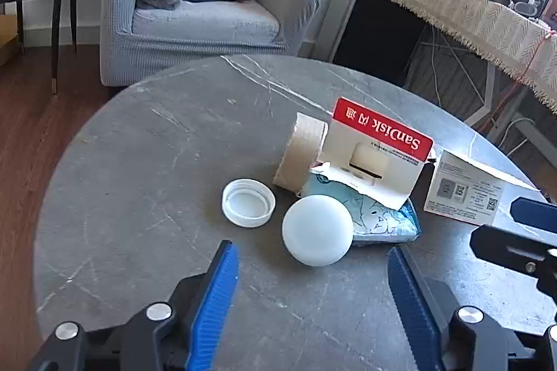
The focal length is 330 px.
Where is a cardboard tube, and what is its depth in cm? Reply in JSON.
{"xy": [299, 153], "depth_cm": 18.8}
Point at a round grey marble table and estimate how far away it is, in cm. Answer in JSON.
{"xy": [165, 196], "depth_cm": 18.2}
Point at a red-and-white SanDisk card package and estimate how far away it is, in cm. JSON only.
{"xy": [377, 153], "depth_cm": 22.9}
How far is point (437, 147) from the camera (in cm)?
33.6
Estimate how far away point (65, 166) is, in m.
0.17
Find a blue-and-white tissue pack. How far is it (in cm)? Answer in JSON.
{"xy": [385, 220], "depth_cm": 19.6}
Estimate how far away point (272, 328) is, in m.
0.14
